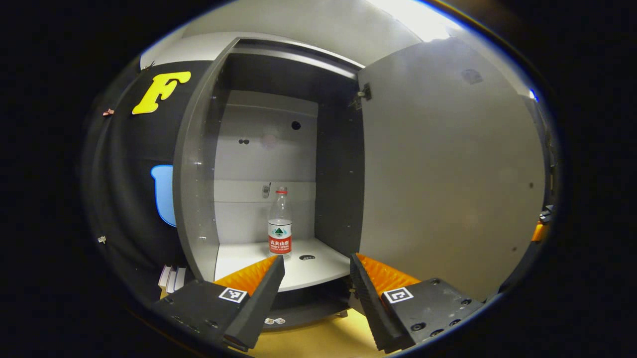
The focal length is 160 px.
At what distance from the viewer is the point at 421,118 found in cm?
21.5

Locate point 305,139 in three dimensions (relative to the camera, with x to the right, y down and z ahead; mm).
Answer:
(-42, -178, 580)

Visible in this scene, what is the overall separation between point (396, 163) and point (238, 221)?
1.638ft

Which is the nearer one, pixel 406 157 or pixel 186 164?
pixel 186 164

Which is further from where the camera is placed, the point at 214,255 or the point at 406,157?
the point at 214,255

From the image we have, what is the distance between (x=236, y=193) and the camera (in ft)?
1.55

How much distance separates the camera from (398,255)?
0.809 ft

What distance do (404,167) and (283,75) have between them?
17.06 inches

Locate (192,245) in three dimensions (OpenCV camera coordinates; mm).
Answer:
(-197, 115, 175)

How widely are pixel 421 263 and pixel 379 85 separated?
429mm

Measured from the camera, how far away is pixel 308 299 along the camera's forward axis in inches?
15.65

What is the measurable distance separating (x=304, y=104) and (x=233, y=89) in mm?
299

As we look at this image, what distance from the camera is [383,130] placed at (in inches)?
11.80

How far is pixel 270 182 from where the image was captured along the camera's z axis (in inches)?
20.50

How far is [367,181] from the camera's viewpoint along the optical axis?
0.34 metres

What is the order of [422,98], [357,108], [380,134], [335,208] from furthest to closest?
[335,208] > [357,108] > [380,134] > [422,98]

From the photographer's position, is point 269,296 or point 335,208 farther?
point 335,208

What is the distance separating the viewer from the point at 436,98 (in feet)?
0.58

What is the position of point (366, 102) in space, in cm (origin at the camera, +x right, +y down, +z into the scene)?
(12.3, -22.5, 34.0)

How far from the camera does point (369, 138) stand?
1.115 ft

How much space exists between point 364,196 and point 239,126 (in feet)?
1.55

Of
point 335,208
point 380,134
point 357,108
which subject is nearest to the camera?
point 380,134

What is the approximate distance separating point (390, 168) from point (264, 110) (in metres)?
0.49
